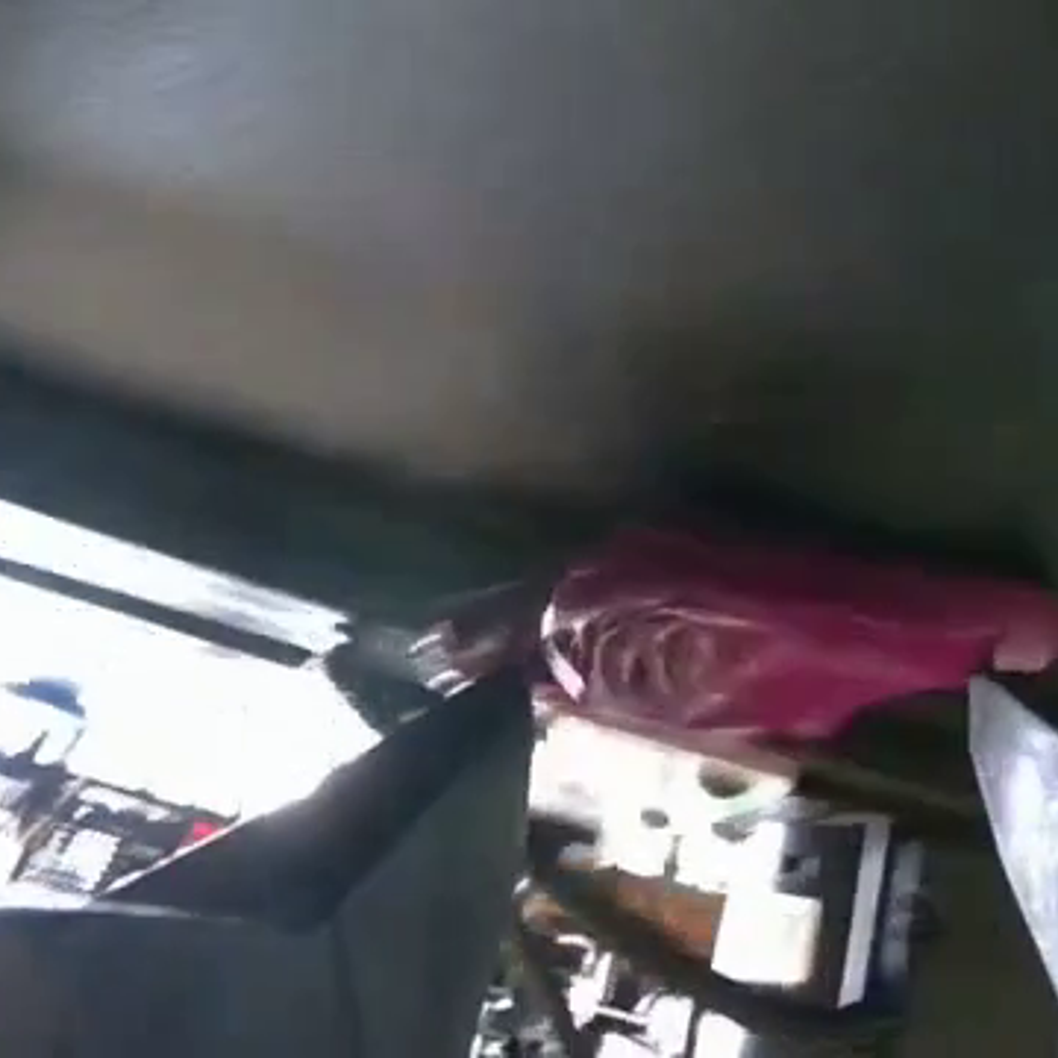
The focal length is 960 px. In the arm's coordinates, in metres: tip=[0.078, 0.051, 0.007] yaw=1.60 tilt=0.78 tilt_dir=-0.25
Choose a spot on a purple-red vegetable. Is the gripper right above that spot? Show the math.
Purple-red vegetable: at (783, 648)
Where the gripper would land: (760, 704)
Offset right in the image ≈ 0.000 m
Offset up in the image ≈ 0.010 m
Image right, in the arm's axes = (cos(yaw), sin(yaw)) = (cos(1.60), sin(1.60)) = (-0.029, 1.000)
Image up, in the arm's axes = (-sin(yaw), cos(yaw)) = (-1.000, -0.029)
Move = offset right · image right + offset up · image up = 0.000 · (-0.029, 1.000) + 0.010 · (-1.000, -0.029) = (-0.010, 0.000) m
Goal = tip + move = (0.078, 0.051) + (-0.010, 0.000) = (0.068, 0.051) m
Distance to move = √((-0.010)² + 0.000²) = 0.010 m
Lined up (within 0.02 m)? 0.010 < 0.02, so yes
